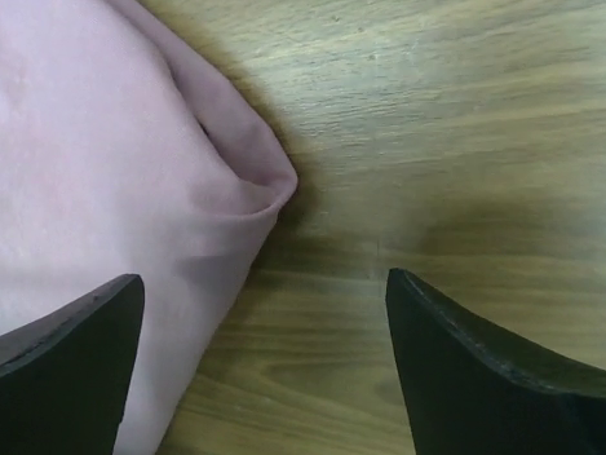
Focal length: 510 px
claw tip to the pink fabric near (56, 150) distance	0.120 m
